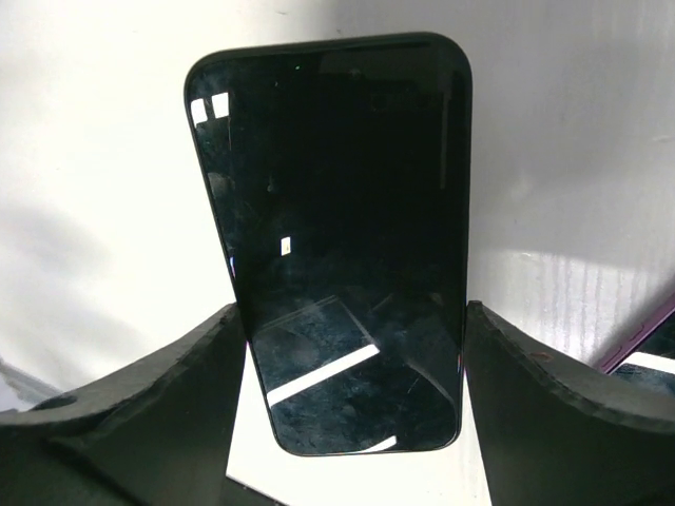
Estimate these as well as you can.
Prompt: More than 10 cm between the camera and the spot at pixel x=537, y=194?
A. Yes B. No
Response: A

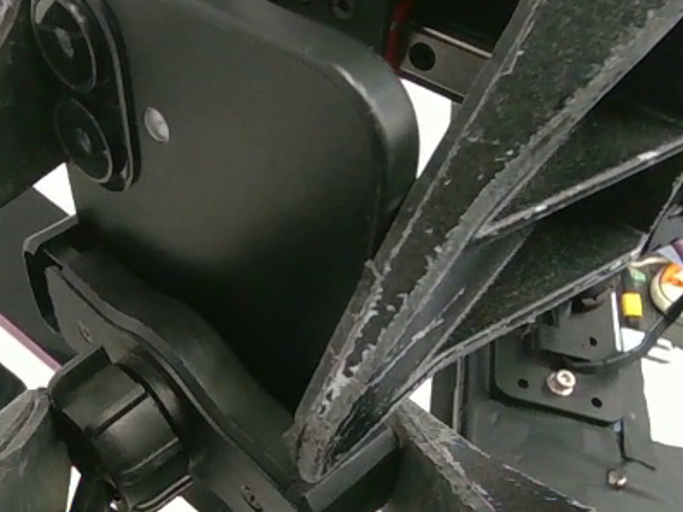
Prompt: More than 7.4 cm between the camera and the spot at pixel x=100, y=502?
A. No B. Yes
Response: B

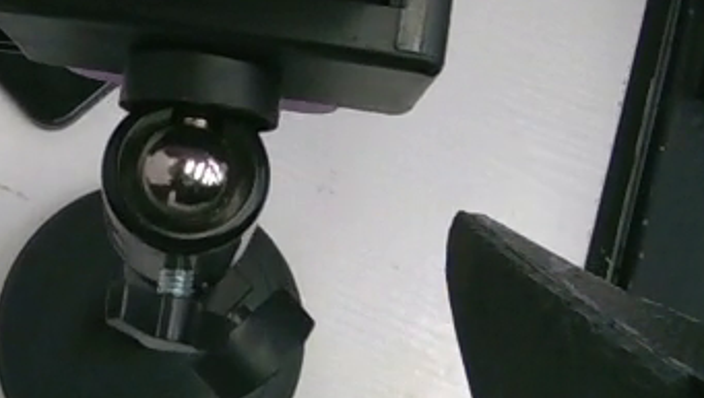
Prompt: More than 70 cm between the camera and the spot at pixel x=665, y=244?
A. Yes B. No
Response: B

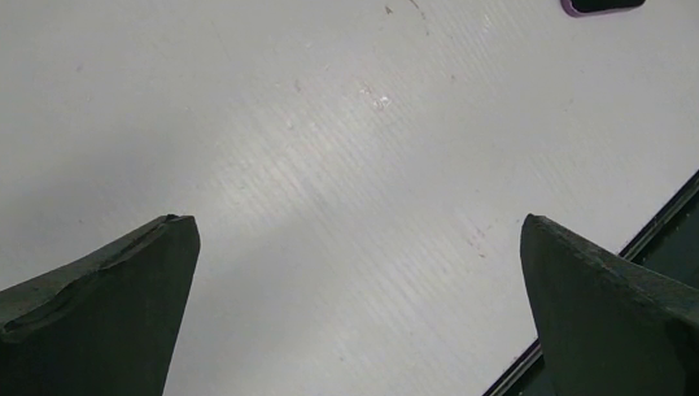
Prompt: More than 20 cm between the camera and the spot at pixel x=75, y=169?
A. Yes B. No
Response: A

